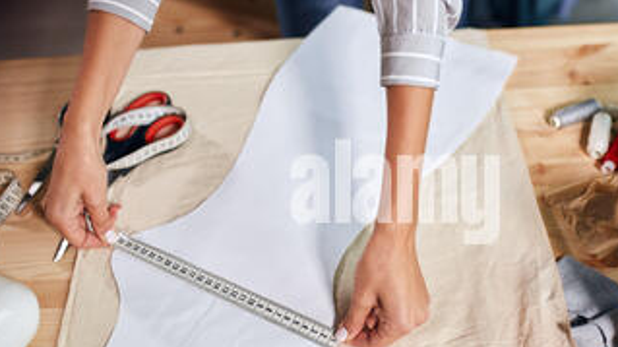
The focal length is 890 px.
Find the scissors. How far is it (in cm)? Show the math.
Pixel: (134, 140)
Edges: (53, 256), (171, 103)
Span in pixels = sqrt((171 - 53)^2 + (256 - 103)^2) = 193 px
Real span ≈ 27.2 cm
Distance = focal length * real span / span in pixels = 890 * 27.2 / 193 = 125.4 cm
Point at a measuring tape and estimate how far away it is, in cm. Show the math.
Pixel: (229, 291)
Edges: (117, 237), (336, 342)
Span in pixels = sqrt((336 - 117)^2 + (342 - 237)^2) = 243 px
Real span ≈ 29.1 cm
Distance = focal length * real span / span in pixels = 890 * 29.1 / 243 = 106.6 cm
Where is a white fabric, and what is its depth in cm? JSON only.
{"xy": [264, 233], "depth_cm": 114.1}
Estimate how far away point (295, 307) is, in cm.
105.5
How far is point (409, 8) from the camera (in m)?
0.99
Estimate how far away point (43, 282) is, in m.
1.09
